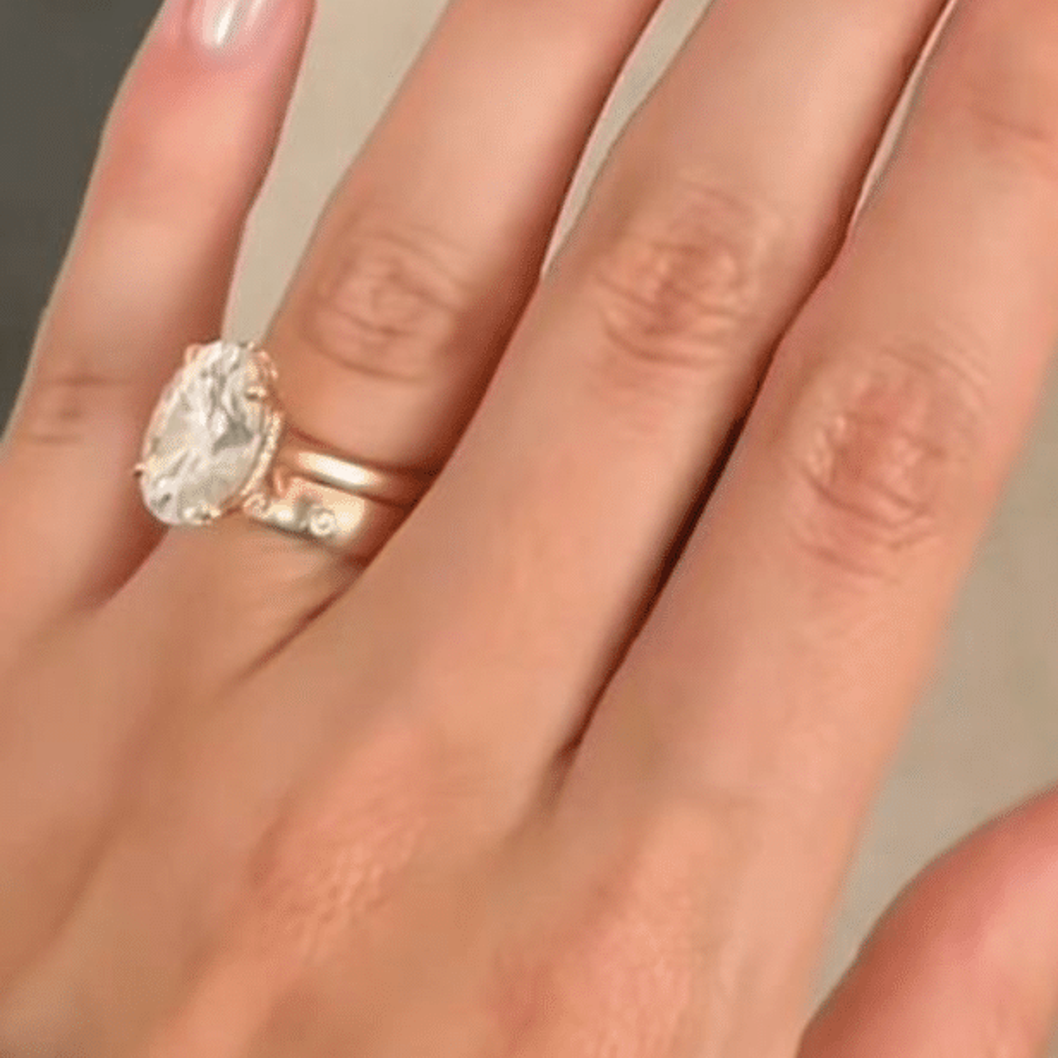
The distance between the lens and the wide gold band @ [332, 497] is 0.25 metres.
